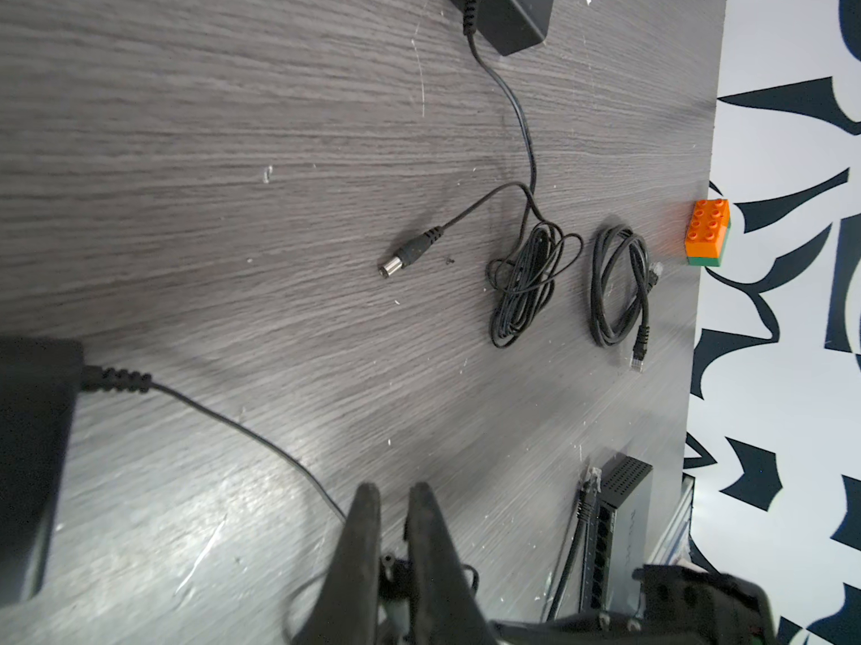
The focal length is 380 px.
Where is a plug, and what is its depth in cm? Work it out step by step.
Position in the image: (417, 245)
Edge pixels: (380, 273), (442, 229)
Size in pixels = √((442 - 380)² + (273 - 229)²) = 76 px
Actual size ≈ 3.6 cm
Distance = focal length × actual size / size in pixels = 380 × 3.6 / 76 = 18.0 cm
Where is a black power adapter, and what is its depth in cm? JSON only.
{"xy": [511, 21], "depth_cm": 17.8}
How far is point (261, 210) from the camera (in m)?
0.131
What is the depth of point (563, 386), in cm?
30.2
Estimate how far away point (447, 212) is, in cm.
19.2
